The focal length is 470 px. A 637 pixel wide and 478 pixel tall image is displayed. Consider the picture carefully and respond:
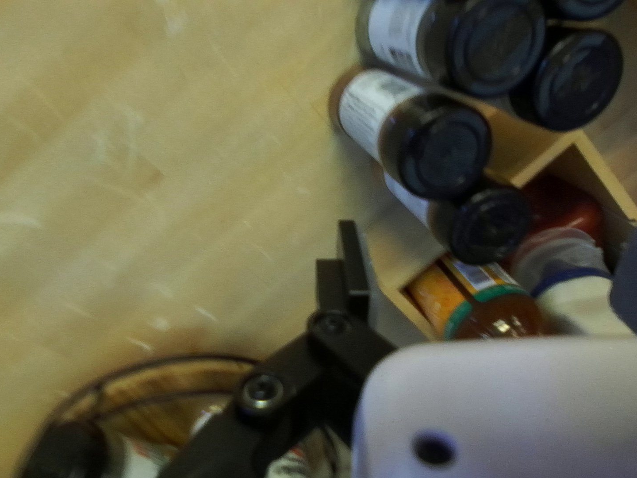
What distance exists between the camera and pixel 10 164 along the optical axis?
25.4cm

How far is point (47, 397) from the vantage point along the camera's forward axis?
335 millimetres

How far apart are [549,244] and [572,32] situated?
0.14 metres

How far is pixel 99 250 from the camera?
0.29m

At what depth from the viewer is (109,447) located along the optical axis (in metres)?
0.27

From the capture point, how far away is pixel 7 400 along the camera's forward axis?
32.6 cm

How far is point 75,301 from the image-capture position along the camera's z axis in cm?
30.4

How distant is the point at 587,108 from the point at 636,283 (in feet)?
0.32

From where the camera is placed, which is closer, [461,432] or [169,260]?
[461,432]

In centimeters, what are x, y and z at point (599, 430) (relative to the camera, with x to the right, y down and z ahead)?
(3.9, 2.7, 6.6)

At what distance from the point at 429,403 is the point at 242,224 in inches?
9.84

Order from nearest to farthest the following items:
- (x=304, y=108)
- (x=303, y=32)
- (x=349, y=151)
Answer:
1. (x=303, y=32)
2. (x=304, y=108)
3. (x=349, y=151)

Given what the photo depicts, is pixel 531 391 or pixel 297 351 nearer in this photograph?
pixel 531 391

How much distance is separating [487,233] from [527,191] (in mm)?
134

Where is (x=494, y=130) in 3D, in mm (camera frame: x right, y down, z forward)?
(117, -73, 313)

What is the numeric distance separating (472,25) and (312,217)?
0.17 metres

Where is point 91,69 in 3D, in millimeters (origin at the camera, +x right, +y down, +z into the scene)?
(-121, -90, 243)

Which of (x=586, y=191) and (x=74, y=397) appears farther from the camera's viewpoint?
(x=74, y=397)

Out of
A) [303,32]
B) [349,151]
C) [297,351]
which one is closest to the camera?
[297,351]

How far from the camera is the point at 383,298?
37.5 cm

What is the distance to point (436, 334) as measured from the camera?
28.5 cm

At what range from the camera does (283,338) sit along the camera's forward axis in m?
0.37

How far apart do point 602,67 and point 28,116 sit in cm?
28.0
